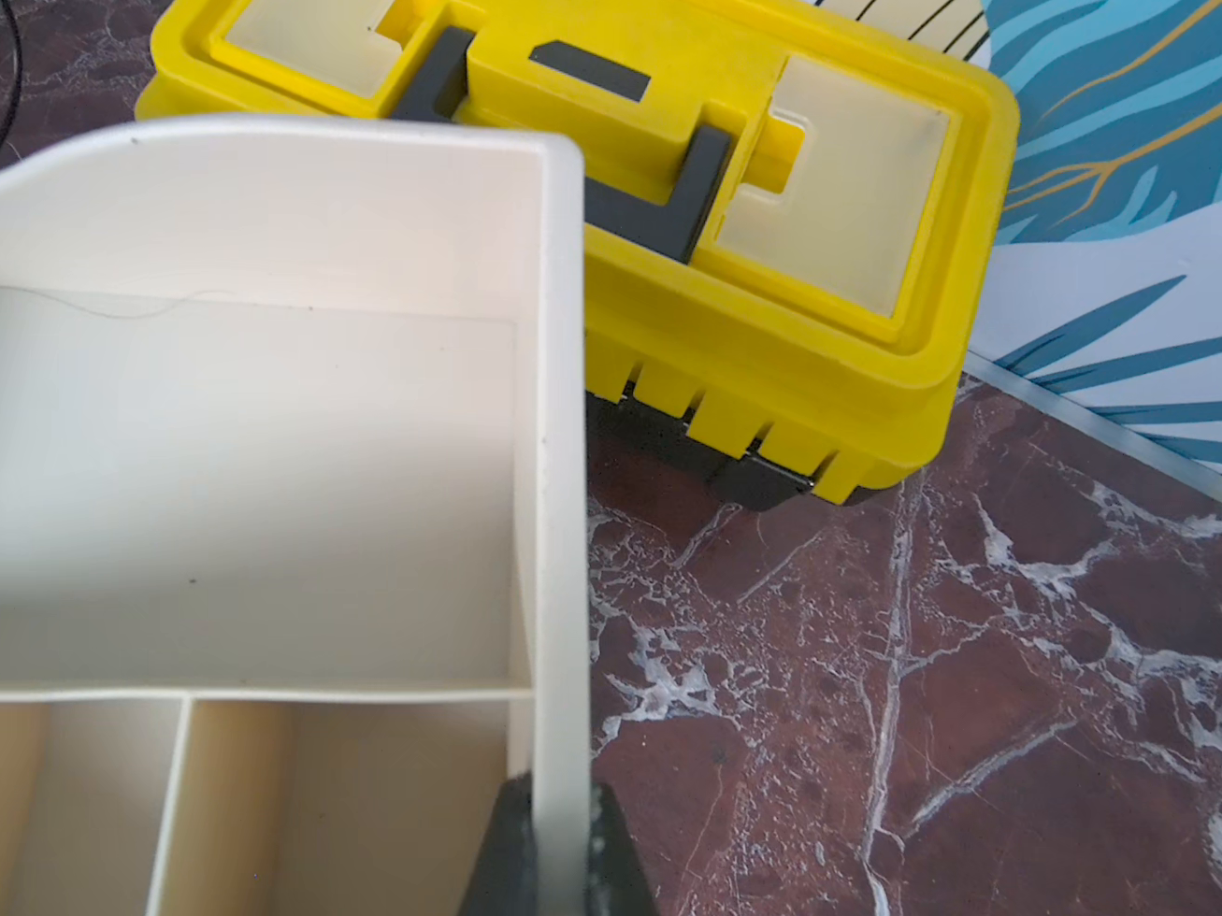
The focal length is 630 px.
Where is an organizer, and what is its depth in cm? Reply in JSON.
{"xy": [801, 151], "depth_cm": 24.8}
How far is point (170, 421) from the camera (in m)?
0.15
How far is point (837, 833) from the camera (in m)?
0.34
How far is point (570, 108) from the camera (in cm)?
25.2
